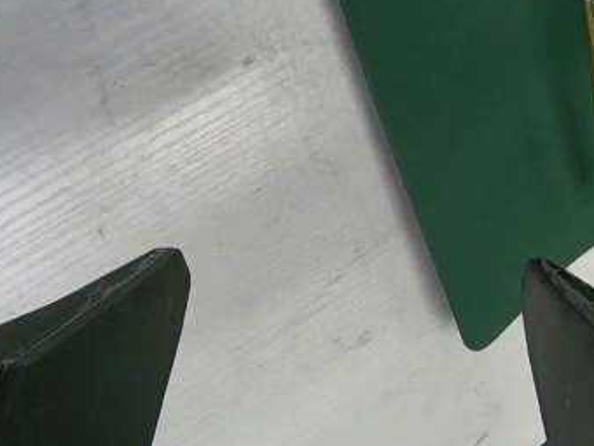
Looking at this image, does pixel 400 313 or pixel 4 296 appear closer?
pixel 4 296

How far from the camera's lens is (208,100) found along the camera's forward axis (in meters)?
0.232

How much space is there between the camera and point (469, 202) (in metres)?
0.284

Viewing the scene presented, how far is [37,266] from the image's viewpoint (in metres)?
0.233

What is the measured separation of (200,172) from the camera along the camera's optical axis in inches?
9.46

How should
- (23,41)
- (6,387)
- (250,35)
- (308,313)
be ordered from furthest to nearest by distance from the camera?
(308,313) → (250,35) → (23,41) → (6,387)

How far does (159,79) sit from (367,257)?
0.110 meters

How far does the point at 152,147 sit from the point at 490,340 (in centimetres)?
18.1

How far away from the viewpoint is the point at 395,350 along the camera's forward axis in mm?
304

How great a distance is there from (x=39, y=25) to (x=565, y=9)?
0.195 m

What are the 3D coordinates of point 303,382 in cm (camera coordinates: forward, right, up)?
(29.2, 0.3, -6.6)

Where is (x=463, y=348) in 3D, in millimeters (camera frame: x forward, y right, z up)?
(320, 79, -59)

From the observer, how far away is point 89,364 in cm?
10.6

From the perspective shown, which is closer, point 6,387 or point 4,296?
point 6,387

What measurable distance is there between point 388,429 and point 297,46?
18.4cm

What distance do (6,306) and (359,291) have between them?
0.129 metres

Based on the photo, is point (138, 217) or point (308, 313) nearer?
point (138, 217)

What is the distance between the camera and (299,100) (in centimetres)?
24.3

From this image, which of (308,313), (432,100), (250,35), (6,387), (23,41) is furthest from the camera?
(308,313)

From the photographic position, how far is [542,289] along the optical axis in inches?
5.05

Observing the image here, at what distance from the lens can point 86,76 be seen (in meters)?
0.216

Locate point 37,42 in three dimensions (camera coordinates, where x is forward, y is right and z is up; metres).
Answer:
(0.208, -0.075, 0.053)

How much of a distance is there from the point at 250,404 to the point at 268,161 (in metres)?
0.103
